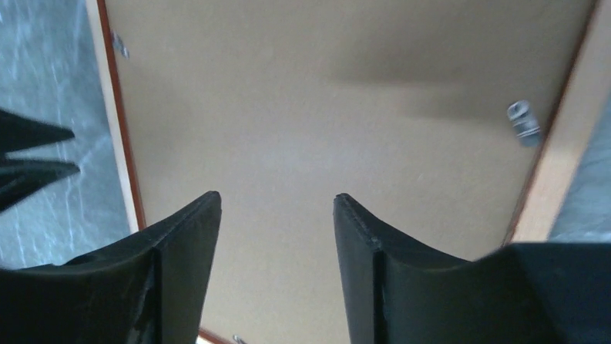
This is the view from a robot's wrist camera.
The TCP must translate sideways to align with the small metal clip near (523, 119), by 123 millimetres to the right.
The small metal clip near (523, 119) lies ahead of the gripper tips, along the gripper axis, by 41 millimetres.
